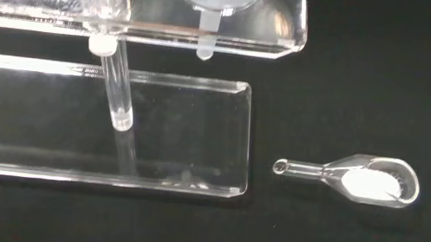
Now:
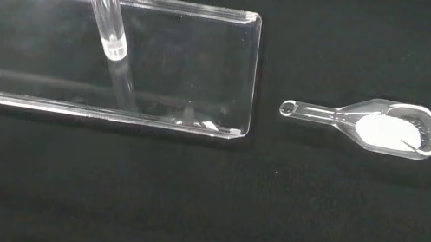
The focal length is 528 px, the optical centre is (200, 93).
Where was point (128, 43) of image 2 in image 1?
[134, 115]
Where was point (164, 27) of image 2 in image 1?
[164, 98]
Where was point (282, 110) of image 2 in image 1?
[275, 169]
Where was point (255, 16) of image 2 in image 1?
[245, 85]
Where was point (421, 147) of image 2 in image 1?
[401, 196]
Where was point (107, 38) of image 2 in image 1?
[116, 111]
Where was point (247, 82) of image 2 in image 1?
[242, 145]
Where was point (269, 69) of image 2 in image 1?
[260, 132]
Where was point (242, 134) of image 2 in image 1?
[241, 192]
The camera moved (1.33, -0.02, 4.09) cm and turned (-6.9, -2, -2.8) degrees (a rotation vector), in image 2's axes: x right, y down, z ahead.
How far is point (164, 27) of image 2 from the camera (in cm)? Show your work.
Same point in image 1: (164, 98)
Lens distortion: small
Without the rotation = (164, 98) rotated by (6.9, 2, 2.8) degrees = (184, 33)
Disparity in x = 184 - 164 = 20 px
Pixels from centre = 184 - 200 = -16 px
Depth = (focal length × move right - pixels from centre × move ahead) / disparity = (528 × 1.33 - (-16) × 4.09) / 20 = (702.24 - (-65.44)) / 20 = 767.68 / 20 = 38.4 cm
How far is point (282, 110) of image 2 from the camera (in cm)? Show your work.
Same point in image 1: (275, 169)
Lens distortion: small
Without the rotation = (275, 169) rotated by (6.9, 2, 2.8) degrees = (291, 109)
Disparity in x = 291 - 282 = 9 px, too small to triangulate
Depth by eye ≈ 36.6 cm
